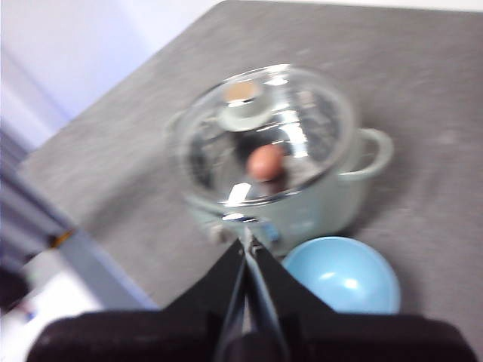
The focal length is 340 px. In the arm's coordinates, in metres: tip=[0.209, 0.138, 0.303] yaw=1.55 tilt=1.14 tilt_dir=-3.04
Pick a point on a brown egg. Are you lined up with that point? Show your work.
Brown egg: pixel (266, 163)
Where the gripper would land if lowered straight down: below the image
Error right in the image: about -0.024 m
Error up in the image: about 0.254 m
Image right, in the arm's axes = (cos(yaw), sin(yaw)) = (cos(1.55), sin(1.55)) = (0.021, 1.000)
Image up, in the arm's axes = (-sin(yaw), cos(yaw)) = (-1.000, 0.021)
Move = error right * image right + error up * image up = -0.024 * (0.021, 1.000) + 0.254 * (-1.000, 0.021) = (-0.255, -0.019) m
Target = tip + move = (0.209, 0.138) + (-0.255, -0.019) = (-0.046, 0.119) m
Distance to move = sqrt((-0.255)^2 + (-0.019)^2) = 0.256 m
Lined up (within 0.02 m)? 0.256 >= 0.02, so no
